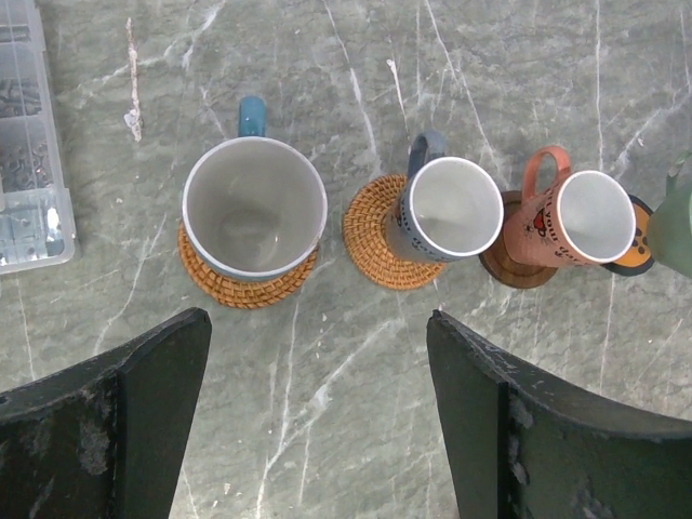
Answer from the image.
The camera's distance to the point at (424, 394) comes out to 15.2 inches.
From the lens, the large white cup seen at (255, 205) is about 14.1 inches away.
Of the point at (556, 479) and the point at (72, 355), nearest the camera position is the point at (556, 479).
